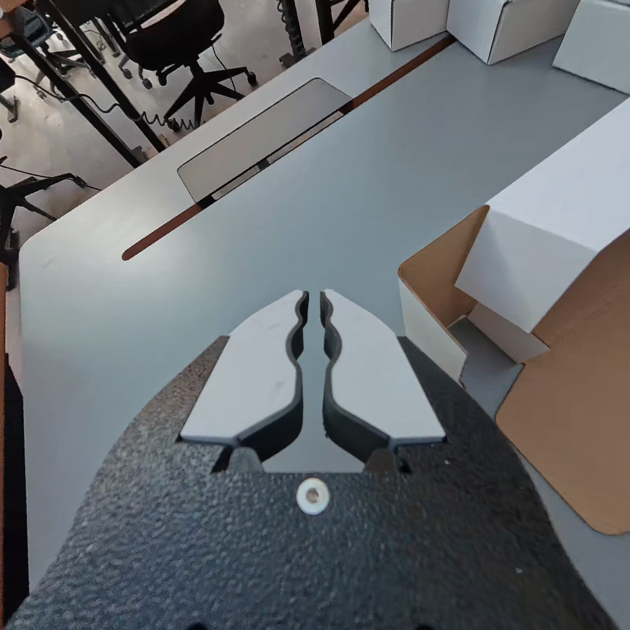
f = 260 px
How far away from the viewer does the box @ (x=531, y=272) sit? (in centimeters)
About 11.2 cm.
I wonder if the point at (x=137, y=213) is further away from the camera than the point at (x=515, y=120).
yes
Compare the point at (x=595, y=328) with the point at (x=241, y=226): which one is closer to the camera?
The point at (x=595, y=328), by the look of it.
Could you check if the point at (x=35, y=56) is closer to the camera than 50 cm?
no
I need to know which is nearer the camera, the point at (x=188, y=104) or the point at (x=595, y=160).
The point at (x=595, y=160) is closer to the camera.
